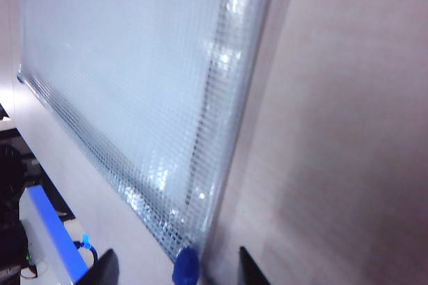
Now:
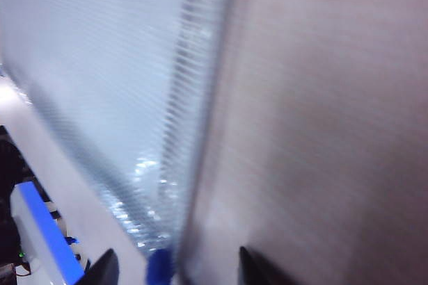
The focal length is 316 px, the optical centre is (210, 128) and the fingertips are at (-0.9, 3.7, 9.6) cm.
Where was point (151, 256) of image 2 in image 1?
[178, 256]
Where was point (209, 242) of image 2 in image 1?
[232, 243]
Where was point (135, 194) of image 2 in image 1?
[160, 197]
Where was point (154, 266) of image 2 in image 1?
[182, 265]
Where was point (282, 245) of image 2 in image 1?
[304, 245]
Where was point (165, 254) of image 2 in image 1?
[193, 254]
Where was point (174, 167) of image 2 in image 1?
[202, 173]
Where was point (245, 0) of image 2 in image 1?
[274, 28]
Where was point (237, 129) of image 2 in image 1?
[263, 141]
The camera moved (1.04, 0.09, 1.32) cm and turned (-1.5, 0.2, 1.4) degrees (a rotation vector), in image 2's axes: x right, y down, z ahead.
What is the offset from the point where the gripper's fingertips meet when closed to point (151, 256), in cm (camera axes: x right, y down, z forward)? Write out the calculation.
Same point in image 1: (178, 256)
Lens distortion: small
With the camera's turn undone = (178, 256) rotated by (1.5, -0.2, -1.4) degrees = (180, 247)
Shift in x = 180 - 151 = 29 px
Pixels from centre = 180 - 210 = -30 px
Depth = (focal length × move right - pixels from centre × move ahead) / shift = (316 × 1.04 - (-30) × 1.32) / 29 = (328.64 - (-39.6)) / 29 = 368.24 / 29 = 12.7 cm
Right of the camera = (x - centre x) × depth / focal length = (151 - 210) × 12.7 / 316 = -2.4 cm
Down from the camera = (y - centre y) × depth / focal length = (256 - 128) × 12.7 / 316 = 5.1 cm
Offset = (right, down, depth) - fingertips = (-2.4, 5.1, 12.7) - (-0.9, 3.7, 9.6) = (-1.5, 1.4, 3.1) cm
Between the fingers? no
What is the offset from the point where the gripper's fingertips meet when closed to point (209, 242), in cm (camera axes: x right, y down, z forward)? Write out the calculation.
Same point in image 1: (232, 243)
Lens distortion: small
With the camera's turn undone = (232, 243) rotated by (1.5, -0.2, -1.4) degrees = (233, 233)
Shift in x = 233 - 209 = 24 px
Pixels from centre = 233 - 210 = 23 px
Depth = (focal length × move right - pixels from centre × move ahead) / shift = (316 × 1.04 - 23 × 1.32) / 24 = (328.64 - 30.36) / 24 = 298.28 / 24 = 12.4 cm
Right of the camera = (x - centre x) × depth / focal length = (209 - 210) × 12.4 / 316 = 0.0 cm
Down from the camera = (y - centre y) × depth / focal length = (242 - 128) × 12.4 / 316 = 4.5 cm
Offset = (right, down, depth) - fingertips = (0.0, 4.5, 12.4) - (-0.9, 3.7, 9.6) = (0.9, 0.8, 2.8) cm
Between the fingers? no
